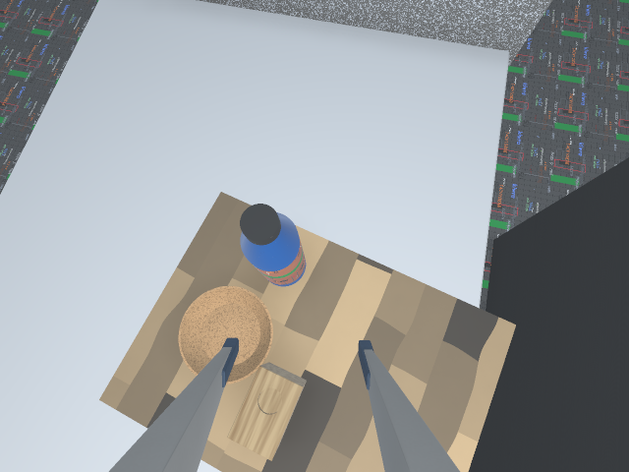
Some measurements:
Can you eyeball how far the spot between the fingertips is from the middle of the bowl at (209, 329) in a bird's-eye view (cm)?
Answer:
9.5
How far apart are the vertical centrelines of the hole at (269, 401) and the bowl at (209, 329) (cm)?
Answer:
8.2
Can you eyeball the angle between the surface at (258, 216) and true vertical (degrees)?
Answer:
90
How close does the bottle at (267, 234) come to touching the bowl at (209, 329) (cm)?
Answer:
2.1
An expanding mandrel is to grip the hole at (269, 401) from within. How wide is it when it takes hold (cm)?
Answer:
2.3
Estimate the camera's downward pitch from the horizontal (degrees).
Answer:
74
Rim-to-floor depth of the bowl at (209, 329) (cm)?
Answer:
2.1
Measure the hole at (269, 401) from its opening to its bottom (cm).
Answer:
0.4
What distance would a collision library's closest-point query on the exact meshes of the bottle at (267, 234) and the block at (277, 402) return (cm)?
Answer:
8.4
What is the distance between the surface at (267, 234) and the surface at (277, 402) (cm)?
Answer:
17.1
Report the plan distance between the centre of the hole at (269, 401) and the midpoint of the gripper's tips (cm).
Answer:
6.6
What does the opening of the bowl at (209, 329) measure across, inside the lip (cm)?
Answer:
9.7
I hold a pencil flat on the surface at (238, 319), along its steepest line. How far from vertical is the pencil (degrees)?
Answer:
90
